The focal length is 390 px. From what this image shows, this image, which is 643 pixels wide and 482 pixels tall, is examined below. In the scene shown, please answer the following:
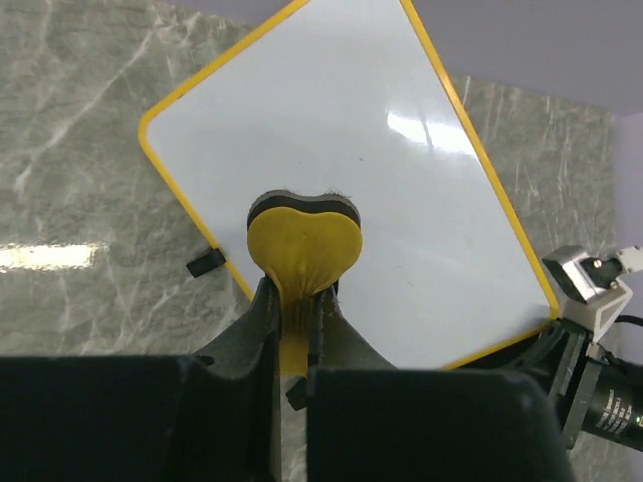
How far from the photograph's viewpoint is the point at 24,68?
11.00 inches

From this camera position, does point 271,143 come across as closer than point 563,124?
Yes

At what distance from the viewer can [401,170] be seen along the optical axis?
275 mm

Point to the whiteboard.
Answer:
(381, 162)

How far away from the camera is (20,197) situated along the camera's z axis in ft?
0.905

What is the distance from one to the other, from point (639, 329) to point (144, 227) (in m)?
0.759

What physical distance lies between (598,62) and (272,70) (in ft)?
1.444

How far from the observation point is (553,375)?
0.913 ft

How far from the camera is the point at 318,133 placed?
0.273 metres

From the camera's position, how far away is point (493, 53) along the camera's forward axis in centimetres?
44.7

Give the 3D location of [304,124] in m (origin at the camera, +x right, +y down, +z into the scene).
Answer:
(-0.010, -0.083, 0.272)

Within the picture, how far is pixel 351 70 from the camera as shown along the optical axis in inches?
10.21

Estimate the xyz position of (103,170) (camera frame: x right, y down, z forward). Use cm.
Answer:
(-16.6, -5.7, 30.0)

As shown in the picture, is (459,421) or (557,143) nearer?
(459,421)

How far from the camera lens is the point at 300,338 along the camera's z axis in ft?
0.434

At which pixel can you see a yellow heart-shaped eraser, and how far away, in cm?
(303,238), 12.6 cm

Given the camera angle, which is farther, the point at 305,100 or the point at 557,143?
the point at 557,143

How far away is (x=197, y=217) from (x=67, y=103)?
127 millimetres
